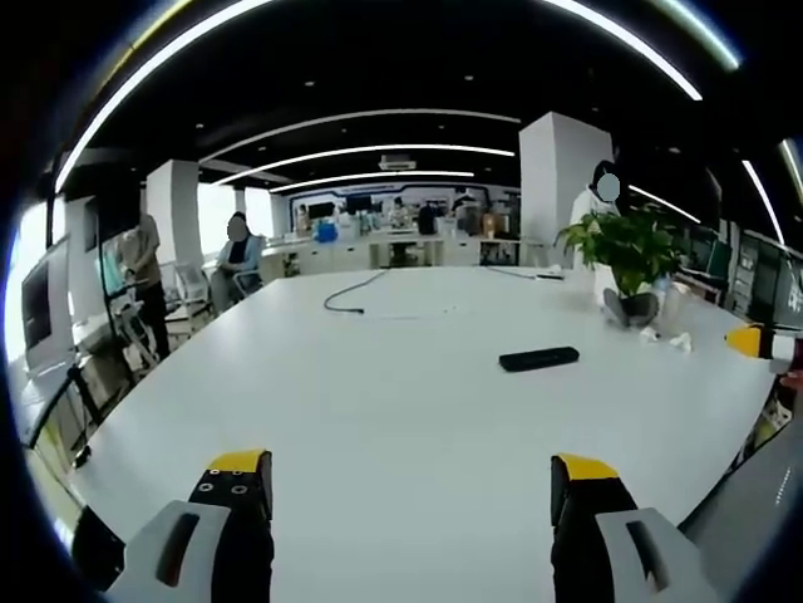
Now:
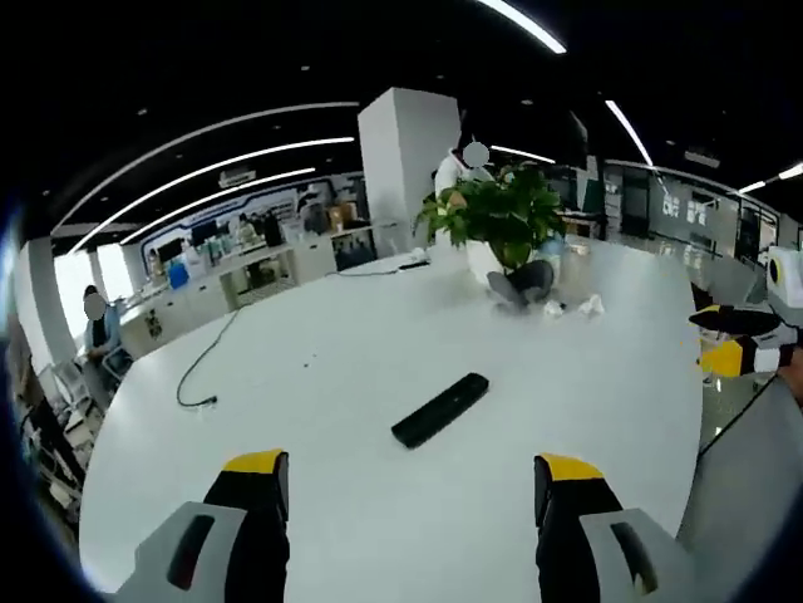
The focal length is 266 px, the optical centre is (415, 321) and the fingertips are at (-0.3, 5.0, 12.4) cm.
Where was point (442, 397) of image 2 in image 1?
[544, 352]
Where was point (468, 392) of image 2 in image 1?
[564, 356]
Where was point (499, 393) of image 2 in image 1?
[584, 367]
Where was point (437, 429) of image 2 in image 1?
[533, 367]
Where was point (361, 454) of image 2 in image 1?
[471, 365]
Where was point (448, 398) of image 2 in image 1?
[549, 354]
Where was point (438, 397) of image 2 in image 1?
[542, 351]
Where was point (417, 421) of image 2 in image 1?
[520, 358]
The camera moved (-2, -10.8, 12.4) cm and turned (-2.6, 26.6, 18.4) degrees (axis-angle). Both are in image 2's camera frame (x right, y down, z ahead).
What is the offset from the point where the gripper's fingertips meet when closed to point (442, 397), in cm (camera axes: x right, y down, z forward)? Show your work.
In image 1: (544, 352)
Lens distortion: small
Without the rotation = (544, 352) rotated by (2.6, -26.6, -18.4) degrees = (414, 318)
Disparity in y = 318 - 397 = -79 px
Pixels from centre = 318 - 321 = -3 px
Depth = (focal length · move down - pixels from centre · move ahead) / disparity = (266 · (-10.8) - (-3) · 12.4) / (-79) = (-2872.8 - (-37.2)) / (-79) = -2835.6 / (-79) = 35.9 cm
Right of the camera ≈ 3.8 cm
Down from the camera ≈ 10.6 cm
Offset = (right, down, depth) - fingertips = (3.8, 10.6, 35.9) - (-0.3, 5.0, 12.4) = (4.1, 5.6, 23.5) cm
Would the fingertips close on that exact spot? no
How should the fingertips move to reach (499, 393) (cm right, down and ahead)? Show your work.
In image 1: (584, 367)
Lens distortion: too large to triangulate
Depth by eye ≈ 34.9 cm
Right of the camera ≈ 11.9 cm
Down from the camera ≈ 10.1 cm
Offset = (right, down, depth) - fingertips = (11.9, 10.1, 34.9) - (-0.3, 5.0, 12.4) = (12.2, 5.1, 22.5) cm
Would the fingertips close on that exact spot? no
